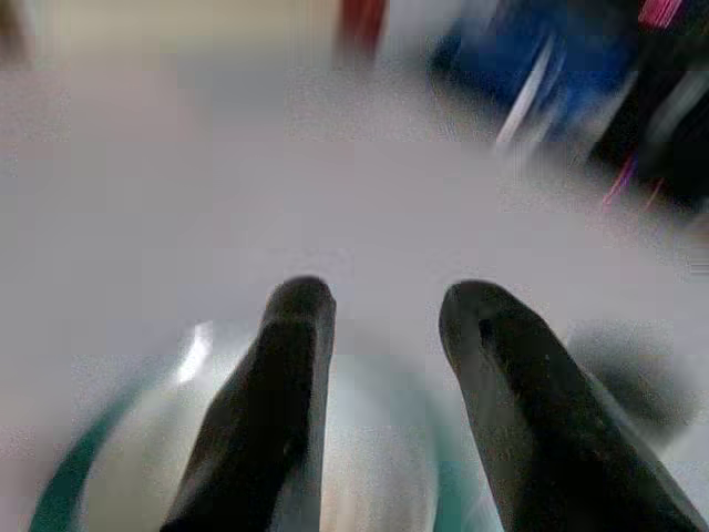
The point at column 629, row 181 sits 84.9 cm from the camera.
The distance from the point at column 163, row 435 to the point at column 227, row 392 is 20.4 cm.
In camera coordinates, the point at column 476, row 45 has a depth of 78.2 cm.
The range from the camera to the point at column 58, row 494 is 21.9 cm.
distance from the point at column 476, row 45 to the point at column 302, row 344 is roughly 84.1 cm
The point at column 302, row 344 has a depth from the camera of 7.1 cm.
